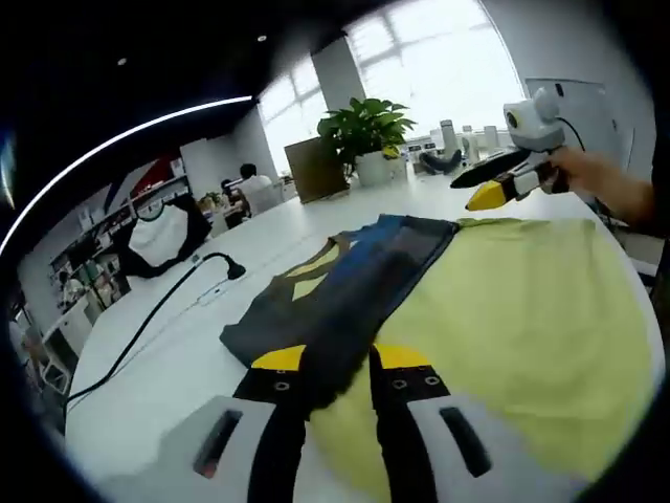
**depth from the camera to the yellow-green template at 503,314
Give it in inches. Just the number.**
5.4

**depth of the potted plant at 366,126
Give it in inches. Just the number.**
28.6

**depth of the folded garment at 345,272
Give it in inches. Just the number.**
10.5

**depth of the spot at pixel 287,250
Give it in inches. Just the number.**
16.4

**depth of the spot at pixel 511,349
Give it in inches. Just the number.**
4.2

